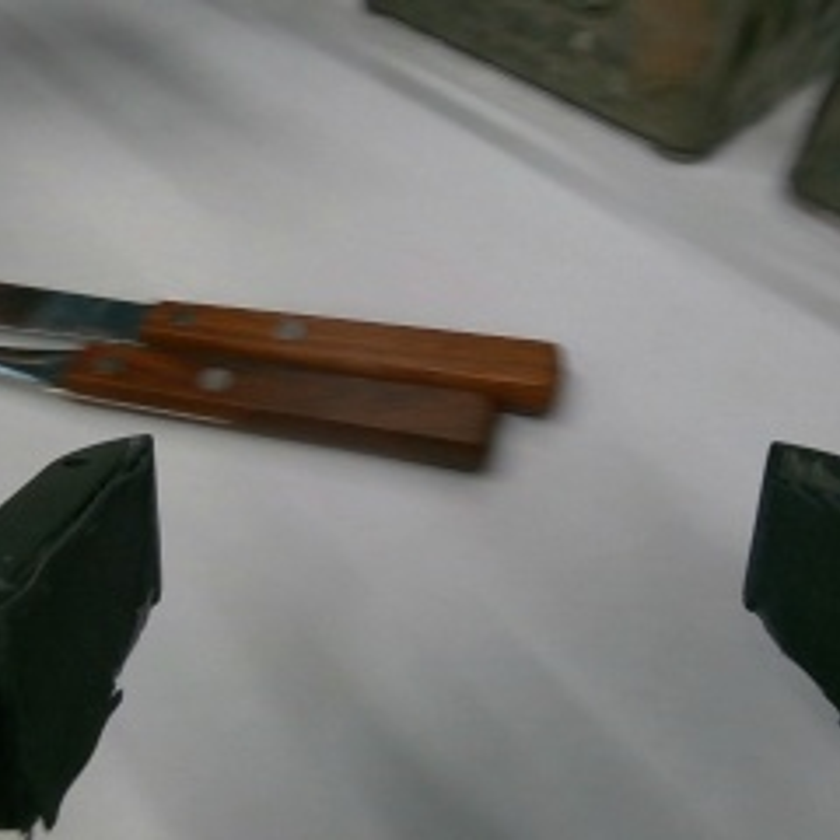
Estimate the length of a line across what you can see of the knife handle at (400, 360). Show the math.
Real size: about 9.5 cm
Opposite edges: (141, 328), (554, 379)
Apparent size = sqrt((554 - 141)^2 + (379 - 328)^2) = 416 px
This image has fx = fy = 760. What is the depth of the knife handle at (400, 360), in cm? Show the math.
Distance from the camera = focal length * real size / apparent size = 760 * 9.5 / 416 = 17.4 cm
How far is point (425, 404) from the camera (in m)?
0.161
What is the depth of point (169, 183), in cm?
22.7
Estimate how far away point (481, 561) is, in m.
0.147
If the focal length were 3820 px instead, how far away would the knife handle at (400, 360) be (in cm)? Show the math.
Distance from the camera = focal length * real size / apparent size = 3820 * 9.5 / 416 = 87.2 cm
